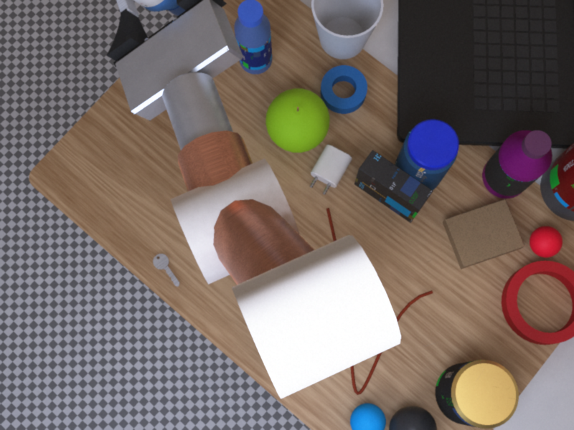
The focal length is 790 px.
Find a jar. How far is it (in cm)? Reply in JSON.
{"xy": [429, 152], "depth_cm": 91.0}
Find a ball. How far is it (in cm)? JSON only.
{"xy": [546, 241], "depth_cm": 97.4}
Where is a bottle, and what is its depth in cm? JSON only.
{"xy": [253, 37], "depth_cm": 96.4}
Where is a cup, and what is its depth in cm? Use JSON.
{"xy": [346, 24], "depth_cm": 107.7}
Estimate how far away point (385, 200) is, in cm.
100.2
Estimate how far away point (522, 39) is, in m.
1.060
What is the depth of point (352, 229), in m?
1.019
